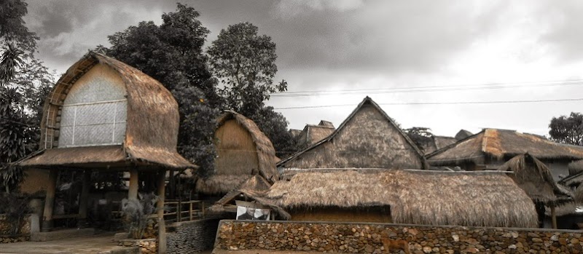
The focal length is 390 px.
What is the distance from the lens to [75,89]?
14.9 m

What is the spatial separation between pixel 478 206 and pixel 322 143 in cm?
618

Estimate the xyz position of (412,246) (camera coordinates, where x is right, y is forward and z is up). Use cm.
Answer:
(371, 1188, -365)

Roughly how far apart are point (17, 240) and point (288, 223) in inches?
365

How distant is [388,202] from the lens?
12938mm

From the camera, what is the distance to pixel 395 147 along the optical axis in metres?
15.8

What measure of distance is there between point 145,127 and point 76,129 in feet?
9.68

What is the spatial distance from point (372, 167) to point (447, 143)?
1845 centimetres

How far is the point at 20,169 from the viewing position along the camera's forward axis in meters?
14.9

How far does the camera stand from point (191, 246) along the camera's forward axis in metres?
16.0

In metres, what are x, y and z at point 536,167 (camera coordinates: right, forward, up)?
(8.74, 13.87, -1.43)

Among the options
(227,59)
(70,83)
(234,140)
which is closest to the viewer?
(70,83)

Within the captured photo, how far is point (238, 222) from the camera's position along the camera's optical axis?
13.3 m

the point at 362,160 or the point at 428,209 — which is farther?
the point at 362,160

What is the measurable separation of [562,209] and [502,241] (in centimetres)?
802

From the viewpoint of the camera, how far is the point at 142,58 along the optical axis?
19516mm

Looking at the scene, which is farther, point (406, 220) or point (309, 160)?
point (309, 160)

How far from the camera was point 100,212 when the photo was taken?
57.9 ft

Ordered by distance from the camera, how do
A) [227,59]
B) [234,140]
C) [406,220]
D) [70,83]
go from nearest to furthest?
1. [406,220]
2. [70,83]
3. [234,140]
4. [227,59]

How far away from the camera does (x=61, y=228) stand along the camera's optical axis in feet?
49.8

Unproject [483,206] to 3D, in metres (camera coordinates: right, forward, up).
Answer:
(6.12, 12.41, -2.53)

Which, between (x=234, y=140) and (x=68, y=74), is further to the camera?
(x=234, y=140)

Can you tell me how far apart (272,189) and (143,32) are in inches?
443
